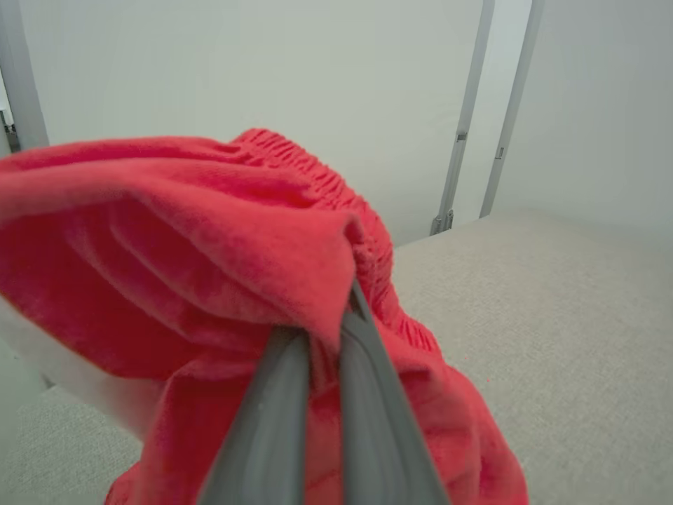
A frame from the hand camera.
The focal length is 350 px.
depth of the grey seat seen at 582,337: 394 mm
farther from camera (point 22,398 vs point 582,310): point 22,398
point 592,196 range from camera: 891 mm
point 381,84 camera range: 793 mm
